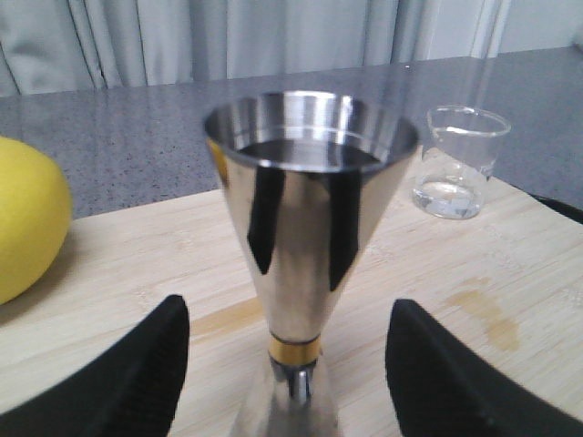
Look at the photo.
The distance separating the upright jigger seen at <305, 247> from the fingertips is 3.9 cm.
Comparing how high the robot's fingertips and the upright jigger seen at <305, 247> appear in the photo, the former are lower.
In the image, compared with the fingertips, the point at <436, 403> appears lower.
